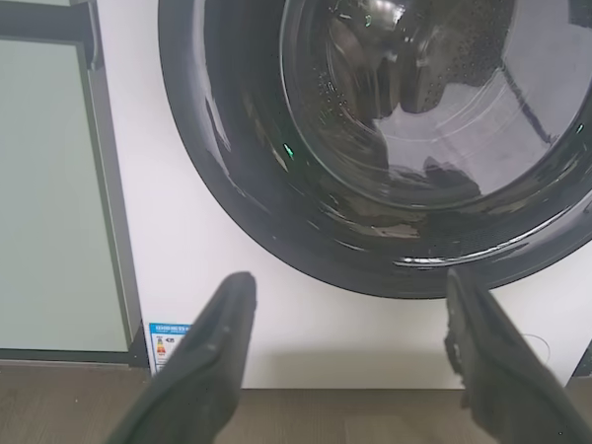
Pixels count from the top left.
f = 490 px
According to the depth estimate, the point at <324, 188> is 19.5 inches from the camera.
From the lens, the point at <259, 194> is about 18.9 inches away.
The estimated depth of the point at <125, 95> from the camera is 18.3 inches.
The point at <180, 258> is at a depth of 21.9 inches.
